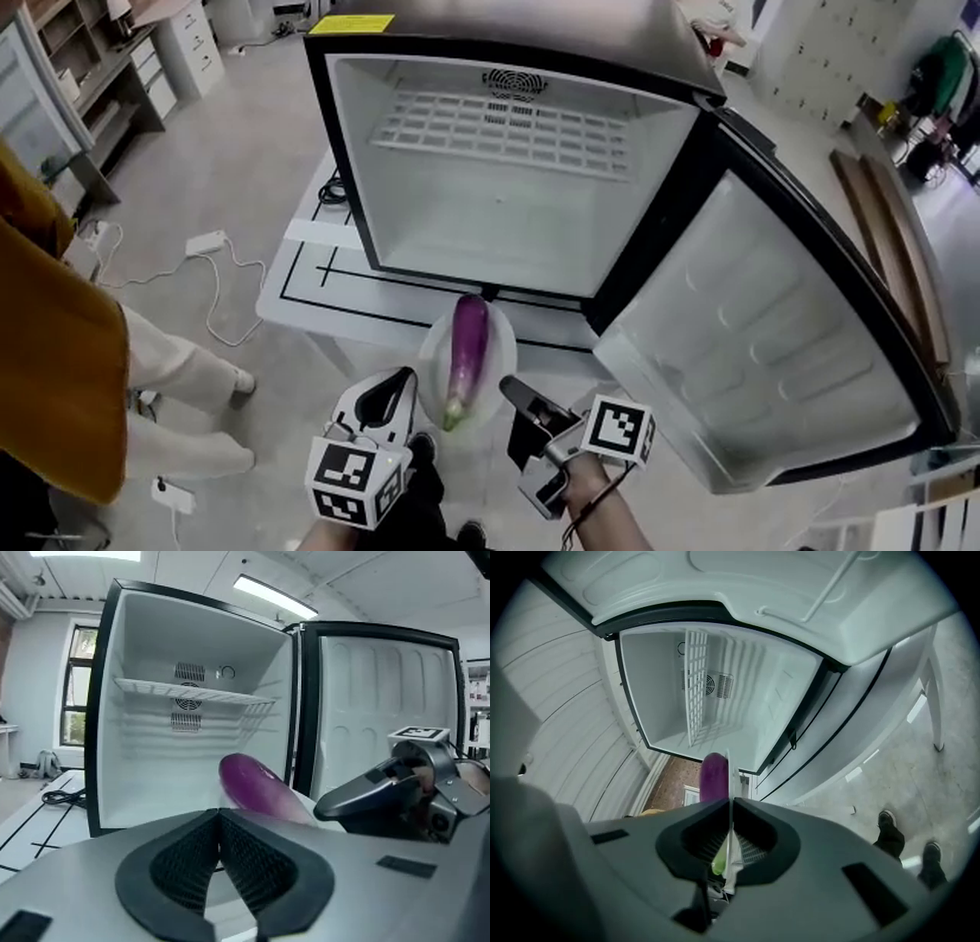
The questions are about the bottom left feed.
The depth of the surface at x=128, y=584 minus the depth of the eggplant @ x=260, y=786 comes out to 3 cm.
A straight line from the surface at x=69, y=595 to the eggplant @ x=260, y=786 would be 381 cm long.
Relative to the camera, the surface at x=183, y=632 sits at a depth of 33 cm.
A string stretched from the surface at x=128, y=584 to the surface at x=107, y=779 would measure 35 cm.
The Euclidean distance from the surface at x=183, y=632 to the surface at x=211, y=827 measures 40 cm.
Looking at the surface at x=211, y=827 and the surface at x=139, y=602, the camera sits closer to the surface at x=211, y=827.
